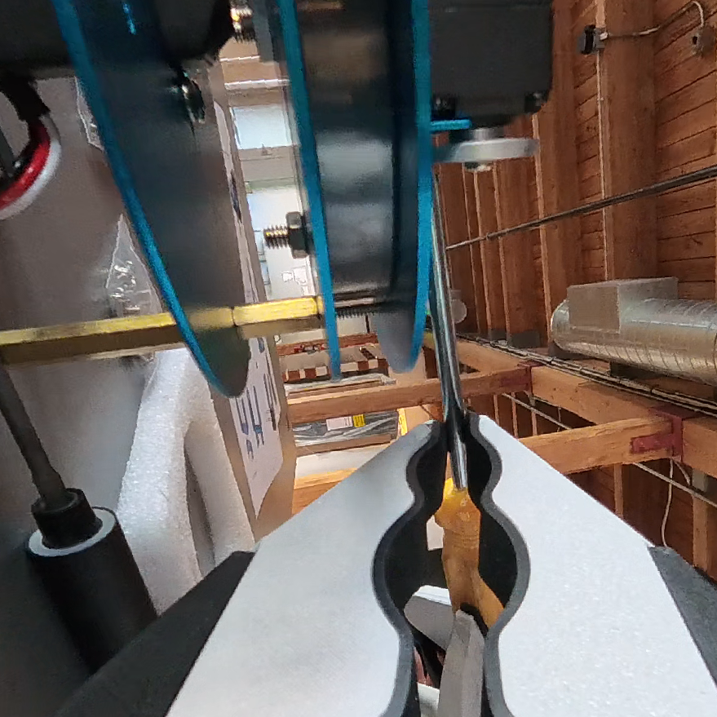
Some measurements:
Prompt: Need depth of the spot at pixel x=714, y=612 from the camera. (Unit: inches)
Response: Close to 2.9 inches.

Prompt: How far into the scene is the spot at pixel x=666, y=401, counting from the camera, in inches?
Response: Approximately 130.1 inches.

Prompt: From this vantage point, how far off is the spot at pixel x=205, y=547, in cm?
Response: 28.7 centimeters.

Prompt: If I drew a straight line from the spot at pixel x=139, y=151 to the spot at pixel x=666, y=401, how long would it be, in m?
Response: About 3.651 meters, straight-line.

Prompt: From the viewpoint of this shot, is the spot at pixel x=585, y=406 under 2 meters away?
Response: No

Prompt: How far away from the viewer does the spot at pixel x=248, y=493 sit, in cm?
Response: The spot at pixel x=248, y=493 sits about 44.1 centimeters away.

